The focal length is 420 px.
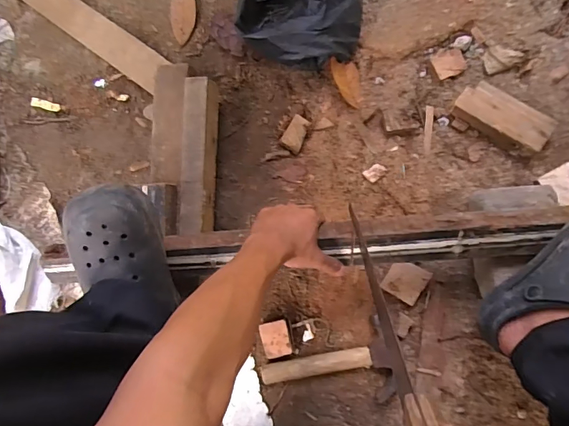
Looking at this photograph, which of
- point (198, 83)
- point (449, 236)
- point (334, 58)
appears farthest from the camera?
point (334, 58)

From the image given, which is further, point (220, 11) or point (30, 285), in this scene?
point (220, 11)

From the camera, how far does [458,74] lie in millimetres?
741

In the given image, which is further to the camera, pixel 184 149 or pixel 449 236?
pixel 184 149

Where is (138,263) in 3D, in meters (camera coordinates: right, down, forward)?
(-0.174, 0.060, 0.492)

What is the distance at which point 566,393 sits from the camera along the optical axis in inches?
18.00

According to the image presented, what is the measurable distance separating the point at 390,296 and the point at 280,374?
8.29 inches

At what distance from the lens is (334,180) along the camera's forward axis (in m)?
0.715

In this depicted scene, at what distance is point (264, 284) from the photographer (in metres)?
0.416

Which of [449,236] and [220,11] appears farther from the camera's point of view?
[220,11]

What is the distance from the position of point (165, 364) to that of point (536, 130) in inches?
25.47

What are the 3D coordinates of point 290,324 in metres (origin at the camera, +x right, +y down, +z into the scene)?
(0.009, 0.182, 0.694)

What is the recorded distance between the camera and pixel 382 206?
0.710 m

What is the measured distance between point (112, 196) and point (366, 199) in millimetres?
411

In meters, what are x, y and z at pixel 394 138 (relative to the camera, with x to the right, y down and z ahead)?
(0.182, -0.125, 0.726)

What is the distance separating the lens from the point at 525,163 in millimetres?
718

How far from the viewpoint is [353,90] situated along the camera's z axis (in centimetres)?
73.8

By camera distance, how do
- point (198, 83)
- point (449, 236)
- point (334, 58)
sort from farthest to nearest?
point (334, 58) → point (198, 83) → point (449, 236)

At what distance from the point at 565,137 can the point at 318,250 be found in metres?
0.453

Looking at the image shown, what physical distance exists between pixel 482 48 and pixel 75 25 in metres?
0.703

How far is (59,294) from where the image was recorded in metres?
0.678

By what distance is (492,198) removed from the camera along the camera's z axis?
2.081 feet

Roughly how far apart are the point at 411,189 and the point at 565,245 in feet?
0.743
